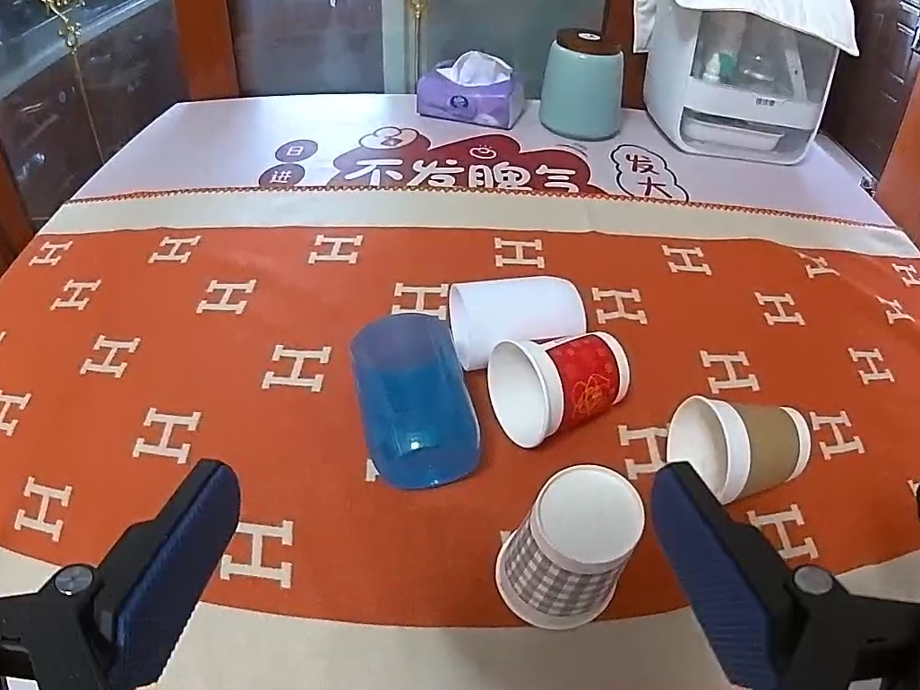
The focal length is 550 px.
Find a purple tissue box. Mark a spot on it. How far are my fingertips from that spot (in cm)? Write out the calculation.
Where the fingertips would meet: at (445, 450), depth ≈ 13.1 cm
Purple tissue box: at (471, 93), depth ≈ 72.3 cm
Forward = object depth − fingertip depth = 72.3 − 13.1 = 59.2 cm
Right of the fingertips ≈ 3.5 cm
Down from the fingertips ≈ -32.9 cm
Straight-line distance = √(forward² + right² + down²) = √(59.2² + 3.5² + (-32.9)²) = 67.8 cm
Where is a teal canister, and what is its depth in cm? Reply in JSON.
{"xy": [583, 84], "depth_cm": 67.4}
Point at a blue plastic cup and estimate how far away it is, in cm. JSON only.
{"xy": [413, 402], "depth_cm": 33.3}
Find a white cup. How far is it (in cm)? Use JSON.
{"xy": [516, 313], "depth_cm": 39.4}
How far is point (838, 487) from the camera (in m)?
0.331
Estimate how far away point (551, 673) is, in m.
0.256
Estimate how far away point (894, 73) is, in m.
2.126
